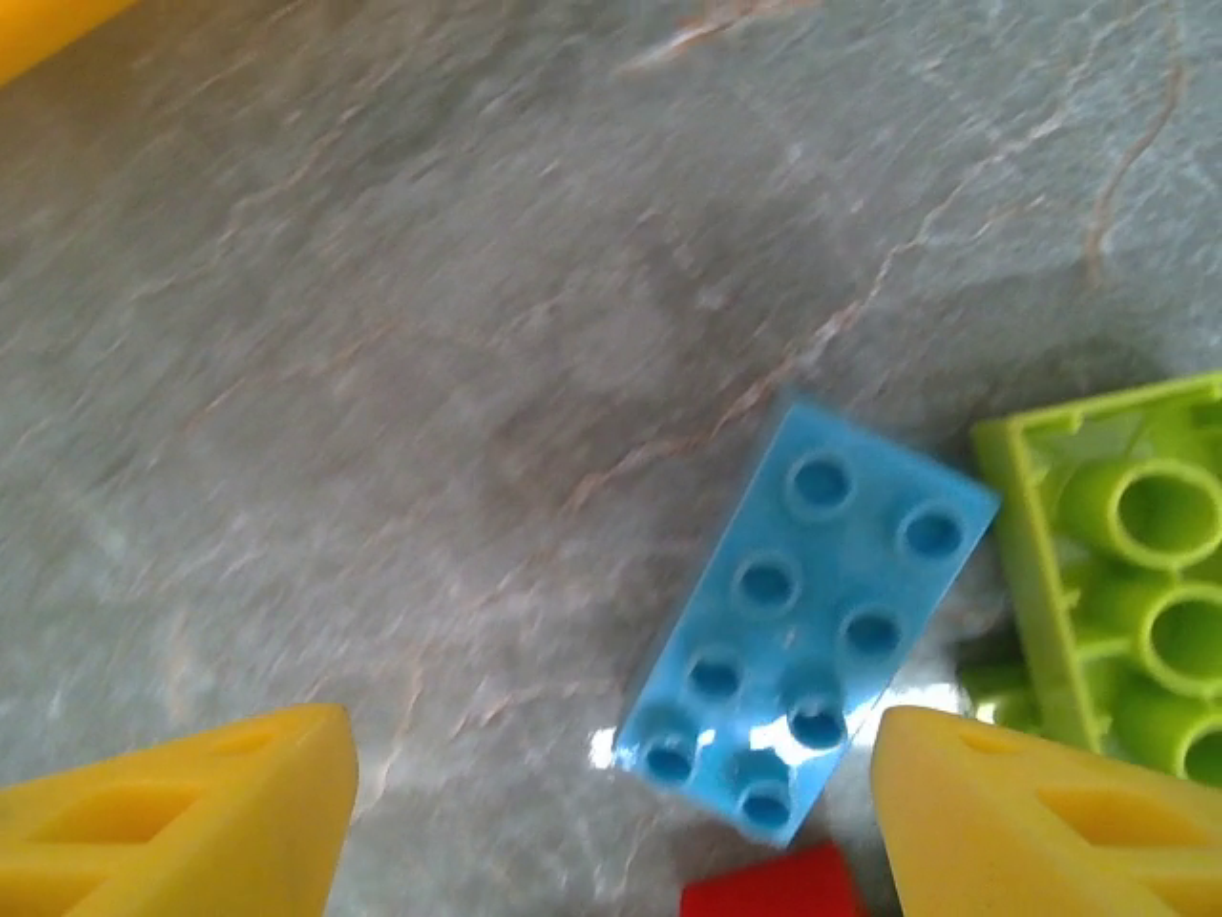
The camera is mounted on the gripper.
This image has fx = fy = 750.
[request] gripper aperture needed for the light blue brick at [812, 612] in millimeters? A rough figure will do.
[reply] Approx. 30 millimetres.
[request] What's the camera depth reading for the red brick at [774, 889] in millimeters? A rough figure will do.
[reply] Approx. 135 millimetres.
[request] How far does the lime brick at [1127, 574] lie from the point of view of this shot in millimeters? A rough figure will do.
[reply] Approx. 103 millimetres.
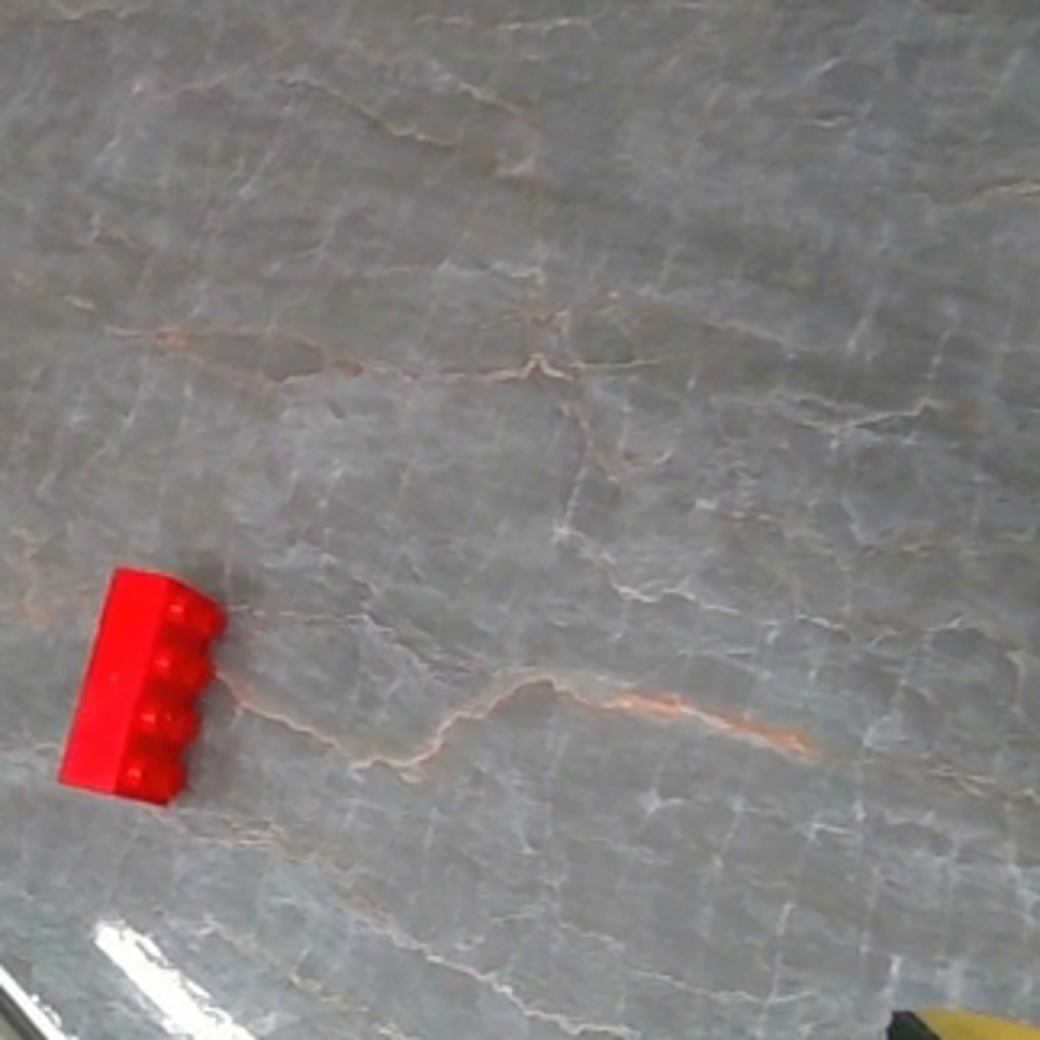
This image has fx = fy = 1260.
[request] gripper aperture needed for the four-stud brick at [140, 684] in millimeters? A rough figure will do.
[reply] Approx. 36 millimetres.
[request] What's the camera depth reading for the four-stud brick at [140, 684] in millimeters? A rough figure will do.
[reply] Approx. 352 millimetres.
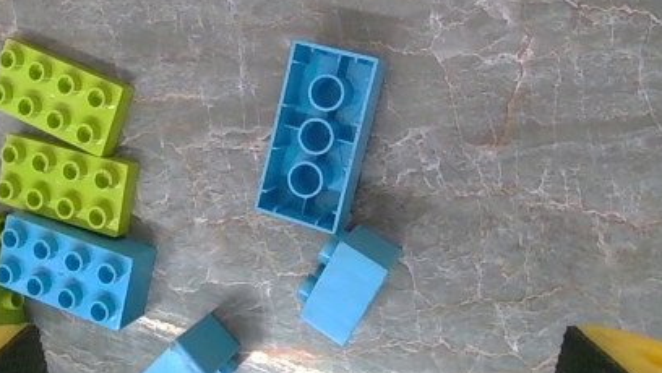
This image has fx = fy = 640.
[request] gripper aperture needed for the small blue block at [348, 286] in millimeters? A rough figure will do.
[reply] Approx. 21 millimetres.
[request] What's the camera depth reading for the small blue block at [348, 286] in millimeters? A rough figure will do.
[reply] Approx. 215 millimetres.
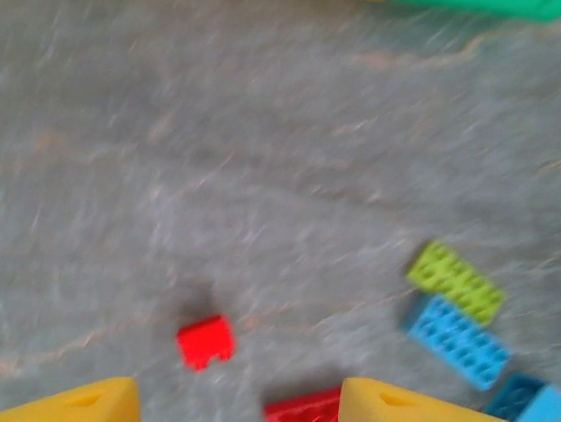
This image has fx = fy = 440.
[request] gripper aperture needed for the small red brick at [205, 341] in millimeters? A rough figure will do.
[reply] Approx. 22 millimetres.
[request] What's the camera depth reading for the small red brick at [205, 341] in millimeters? A rough figure will do.
[reply] Approx. 260 millimetres.
